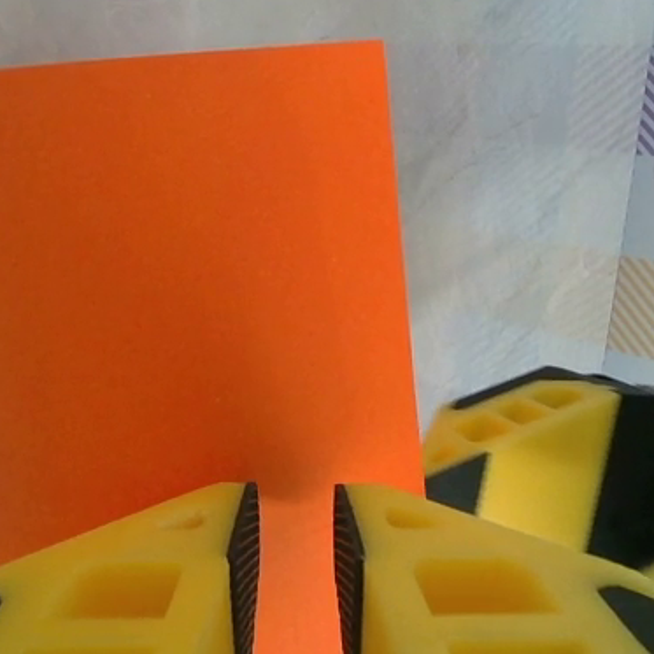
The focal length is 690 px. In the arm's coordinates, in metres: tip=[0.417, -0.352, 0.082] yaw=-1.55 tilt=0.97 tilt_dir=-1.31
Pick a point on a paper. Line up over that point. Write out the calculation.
Paper: pixel (153, 290)
Where the gripper would land: (255, 500)
Gap right in the image ≈ -0.004 m
Gap up in the image ≈ 0.030 m
Image right, in the arm's axes = (cos(yaw), sin(yaw)) = (cos(-1.55), sin(-1.55)) = (0.021, -1.000)
Image up, in the arm's axes = (-sin(yaw), cos(yaw)) = (1.000, 0.021)
Move = gap right * image right + gap up * image up = -0.004 * (0.021, -1.000) + 0.030 * (1.000, 0.021) = (0.030, 0.005) m
Goal = tip + move = (0.417, -0.352) + (0.030, 0.005) = (0.447, -0.347) m
Distance to move = sqrt(0.030^2 + 0.005^2) = 0.030 m
Lined up to begin with (within 0.02 m)? 0.030 >= 0.02, so no
